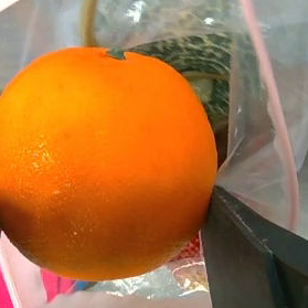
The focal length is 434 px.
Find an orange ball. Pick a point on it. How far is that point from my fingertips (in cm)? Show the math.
Where the fingertips would meet: at (103, 191), depth ≈ 14.9 cm
Orange ball: at (102, 157), depth ≈ 11.3 cm
Ahead = object depth − fingertip depth = 11.3 − 14.9 = -3.6 cm
Right of the fingertips ≈ 0.0 cm
Down from the fingertips ≈ -1.3 cm
Straight-line distance = √(ahead² + right² + down²) = √((-3.6)² + 0.0² + (-1.3)²) = 3.8 cm
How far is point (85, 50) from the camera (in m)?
0.13
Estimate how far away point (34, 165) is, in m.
0.12
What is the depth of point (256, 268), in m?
0.09
